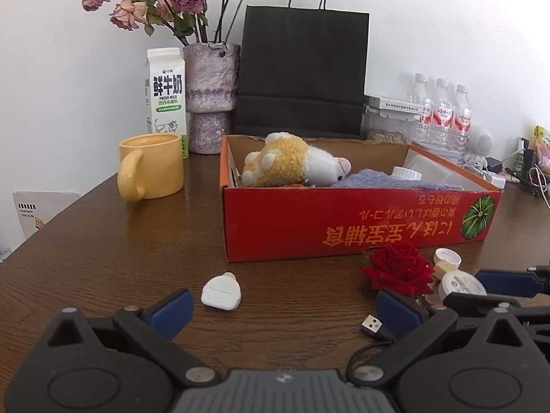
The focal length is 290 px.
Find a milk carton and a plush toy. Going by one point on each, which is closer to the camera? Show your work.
Milk carton: at (164, 85), depth ≈ 46.9 cm
Plush toy: at (287, 160), depth ≈ 31.8 cm
Comparison: 31.8 < 46.9
Closer to the camera: plush toy
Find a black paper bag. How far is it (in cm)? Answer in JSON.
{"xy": [302, 61], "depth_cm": 50.6}
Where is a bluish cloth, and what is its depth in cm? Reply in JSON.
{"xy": [366, 179], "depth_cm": 35.3}
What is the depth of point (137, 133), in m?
0.67
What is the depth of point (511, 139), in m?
0.64
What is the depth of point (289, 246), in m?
0.25
